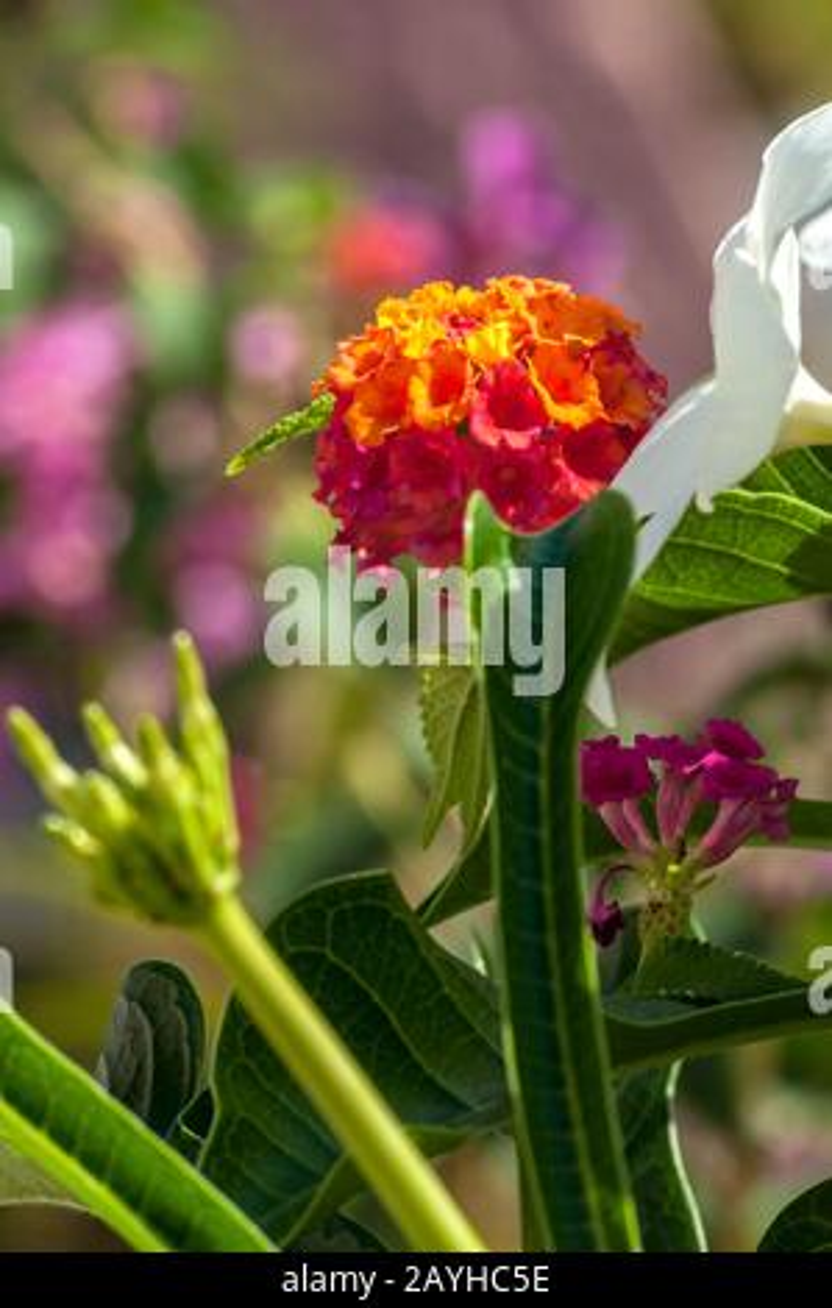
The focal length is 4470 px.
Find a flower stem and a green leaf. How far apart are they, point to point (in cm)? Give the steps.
Flower stem: pixel (338, 1083), depth: about 36.2 cm
Green leaf: pixel (555, 900), depth: about 40.1 cm
Difference across the image: about 2.3 cm
Depth difference = 40.1 - 36.2 = 3.9 cm
Total distance = sqrt(difference across the image^2 + depth difference^2) = sqrt(2.3^2 + 3.9^2) = 4.5 cm
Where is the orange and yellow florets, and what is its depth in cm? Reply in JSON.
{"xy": [480, 413], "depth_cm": 46.5}
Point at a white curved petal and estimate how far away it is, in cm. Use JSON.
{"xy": [749, 357], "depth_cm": 43.3}
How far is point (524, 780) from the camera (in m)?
0.403
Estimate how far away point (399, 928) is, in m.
0.439
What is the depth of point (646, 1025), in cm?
43.5
